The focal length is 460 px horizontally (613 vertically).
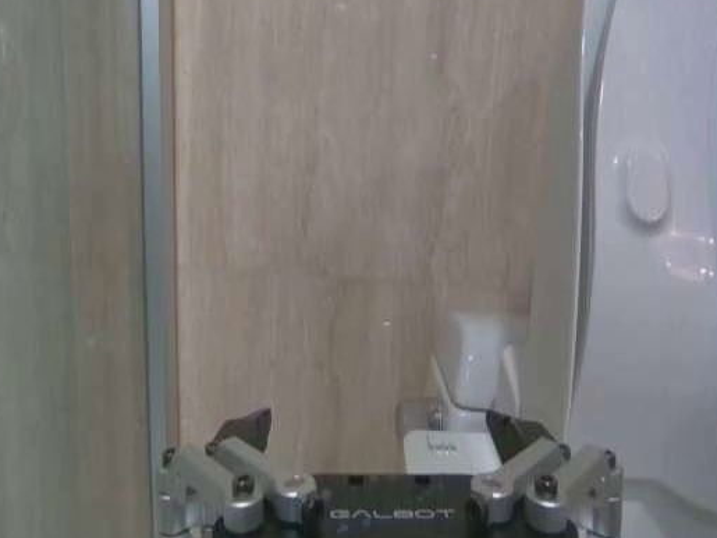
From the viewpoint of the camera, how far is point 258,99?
2.002 ft

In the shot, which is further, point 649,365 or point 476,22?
point 476,22

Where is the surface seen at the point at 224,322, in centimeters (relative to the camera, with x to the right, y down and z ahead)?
(-19.0, 5.7, 64.1)

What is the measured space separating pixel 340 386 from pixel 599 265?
430mm

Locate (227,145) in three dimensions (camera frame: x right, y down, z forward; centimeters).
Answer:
(-17.7, -12.4, 61.4)

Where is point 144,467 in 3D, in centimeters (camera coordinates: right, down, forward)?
(-29.1, 20.2, 61.1)

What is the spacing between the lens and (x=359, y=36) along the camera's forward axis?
608mm

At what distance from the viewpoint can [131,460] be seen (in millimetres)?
610

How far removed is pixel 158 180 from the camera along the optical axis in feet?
1.950

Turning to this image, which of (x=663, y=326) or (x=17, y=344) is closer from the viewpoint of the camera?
(x=663, y=326)

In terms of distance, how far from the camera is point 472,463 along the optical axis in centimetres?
42.3

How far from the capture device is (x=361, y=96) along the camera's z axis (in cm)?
61.5

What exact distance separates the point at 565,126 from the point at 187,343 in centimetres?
52.8

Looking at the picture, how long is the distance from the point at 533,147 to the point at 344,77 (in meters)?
0.274

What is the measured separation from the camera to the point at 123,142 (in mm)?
596

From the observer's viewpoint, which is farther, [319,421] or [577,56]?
[319,421]

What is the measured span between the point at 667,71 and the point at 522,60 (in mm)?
311

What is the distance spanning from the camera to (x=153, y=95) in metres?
0.588

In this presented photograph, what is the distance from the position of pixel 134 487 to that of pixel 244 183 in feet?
1.122

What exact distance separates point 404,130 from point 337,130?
9.1 cm

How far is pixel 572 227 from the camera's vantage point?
297 millimetres
